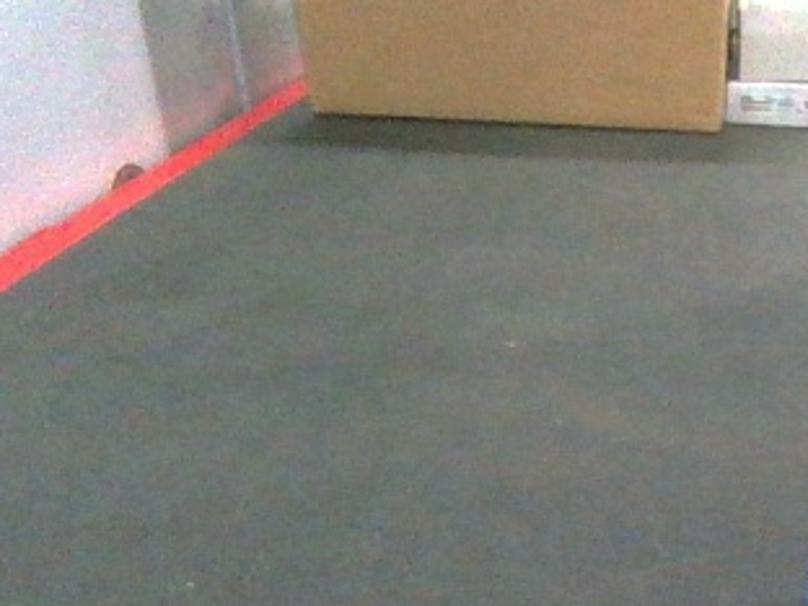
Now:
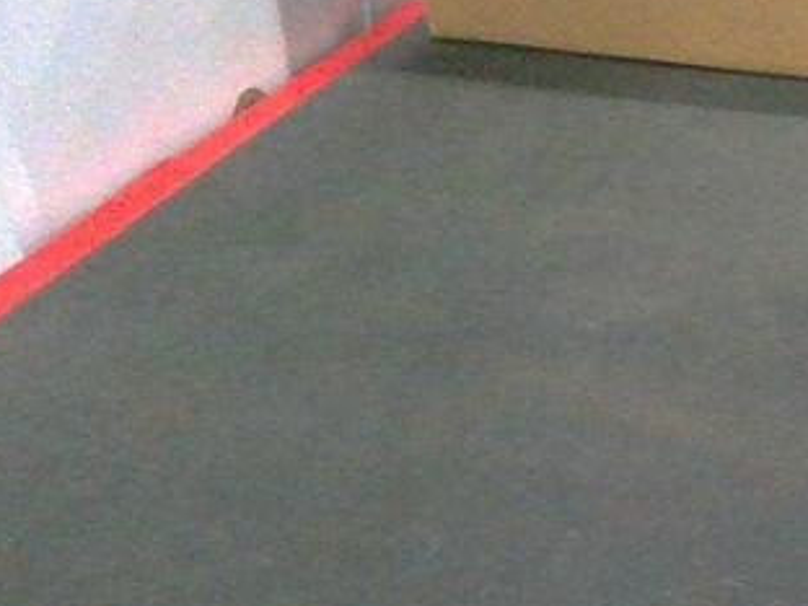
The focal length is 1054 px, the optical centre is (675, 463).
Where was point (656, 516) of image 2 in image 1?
[605, 506]
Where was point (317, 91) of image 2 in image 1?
[199, 165]
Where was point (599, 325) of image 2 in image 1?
[520, 345]
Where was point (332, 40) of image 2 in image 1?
[211, 121]
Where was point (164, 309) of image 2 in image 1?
[53, 361]
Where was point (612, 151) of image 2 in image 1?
[510, 200]
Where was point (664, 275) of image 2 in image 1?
[578, 300]
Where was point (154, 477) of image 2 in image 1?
[56, 515]
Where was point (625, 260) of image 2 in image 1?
[537, 289]
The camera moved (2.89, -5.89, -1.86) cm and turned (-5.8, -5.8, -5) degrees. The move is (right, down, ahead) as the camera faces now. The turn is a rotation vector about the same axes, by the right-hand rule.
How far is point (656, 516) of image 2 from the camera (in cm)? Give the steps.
In image 1: (605, 506)
Lens distortion: small
With the camera's turn undone = (605, 506) rotated by (5.8, 5.8, 5) degrees = (713, 398)
Shift in y = 398 - 516 = -118 px
Pixels from centre = 398 - 463 = -65 px
Depth = (focal length * move down - pixels from centre * move ahead) / shift = (1054 * (-5.89) - (-65) * (-1.86)) / (-118) = (-6208.06 - 120.9) / (-118) = -6328.96 / (-118) = 53.6 cm
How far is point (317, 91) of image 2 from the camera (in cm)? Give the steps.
In image 1: (199, 165)
Lens distortion: small
With the camera's turn undone = (199, 165) rotated by (5.8, 5.8, 5) degrees = (340, 24)
Shift in y = 24 - 91 = -67 px
Pixels from centre = 24 - 463 = -439 px
Depth = (focal length * move down - pixels from centre * move ahead) / shift = (1054 * (-5.89) - (-439) * (-1.86)) / (-67) = (-6208.06 - 816.54) / (-67) = -7024.6 / (-67) = 104.8 cm
